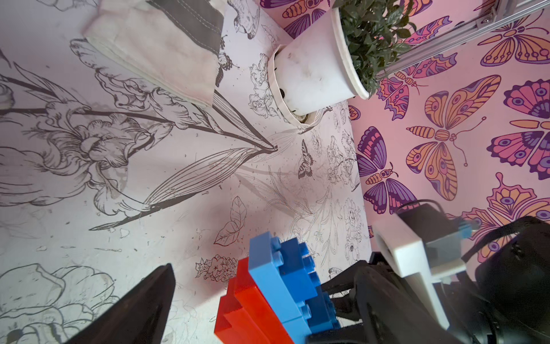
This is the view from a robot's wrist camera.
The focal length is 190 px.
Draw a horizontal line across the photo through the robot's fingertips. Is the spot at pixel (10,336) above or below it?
below

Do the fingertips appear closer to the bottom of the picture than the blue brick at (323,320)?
no

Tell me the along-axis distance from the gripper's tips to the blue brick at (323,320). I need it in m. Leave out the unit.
0.033

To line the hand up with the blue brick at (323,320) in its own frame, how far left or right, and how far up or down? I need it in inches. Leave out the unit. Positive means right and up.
[2.0, -4.0]

